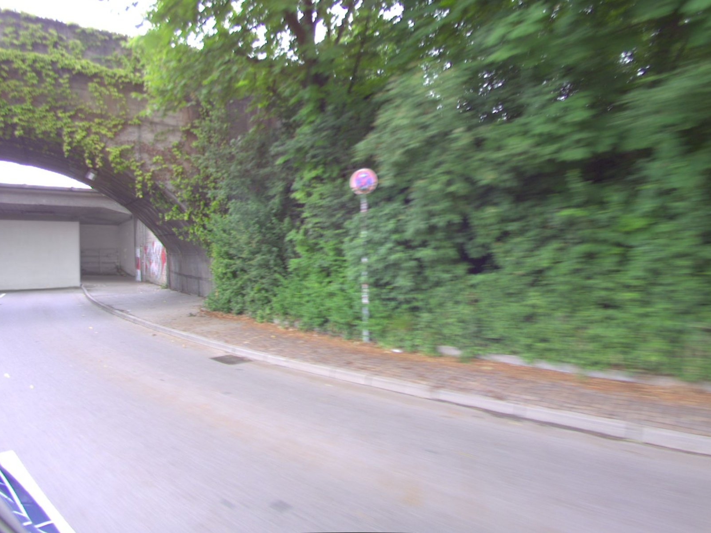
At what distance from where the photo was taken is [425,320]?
7.20 meters

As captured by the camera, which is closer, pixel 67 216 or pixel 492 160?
pixel 492 160

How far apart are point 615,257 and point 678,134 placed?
1.52 meters

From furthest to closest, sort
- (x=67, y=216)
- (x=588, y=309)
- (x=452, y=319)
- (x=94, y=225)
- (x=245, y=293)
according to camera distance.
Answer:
(x=94, y=225) → (x=67, y=216) → (x=245, y=293) → (x=452, y=319) → (x=588, y=309)

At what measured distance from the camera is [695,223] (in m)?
4.63

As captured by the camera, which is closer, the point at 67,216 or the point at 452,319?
the point at 452,319

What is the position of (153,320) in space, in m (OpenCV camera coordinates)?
(-5.54, 1.45, 12.21)

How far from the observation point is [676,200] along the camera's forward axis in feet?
16.0

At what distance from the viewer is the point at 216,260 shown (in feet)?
48.9

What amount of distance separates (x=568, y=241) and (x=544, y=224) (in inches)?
14.6

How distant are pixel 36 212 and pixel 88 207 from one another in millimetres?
3738

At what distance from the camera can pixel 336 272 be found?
348 inches

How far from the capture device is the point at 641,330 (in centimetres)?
500

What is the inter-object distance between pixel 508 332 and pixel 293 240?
17.5ft

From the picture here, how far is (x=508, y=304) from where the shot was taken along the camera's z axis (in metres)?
6.01

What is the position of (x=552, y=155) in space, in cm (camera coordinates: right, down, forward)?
(227, -124, 508)

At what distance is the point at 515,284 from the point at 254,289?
733 centimetres

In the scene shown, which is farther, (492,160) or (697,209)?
(492,160)

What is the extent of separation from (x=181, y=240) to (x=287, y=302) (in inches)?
390

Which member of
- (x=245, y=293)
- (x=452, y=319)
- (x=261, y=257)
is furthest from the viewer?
(x=245, y=293)

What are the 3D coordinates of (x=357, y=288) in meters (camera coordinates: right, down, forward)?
(0.04, 0.41, 8.33)

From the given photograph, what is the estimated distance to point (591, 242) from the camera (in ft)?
18.4

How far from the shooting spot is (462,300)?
258 inches
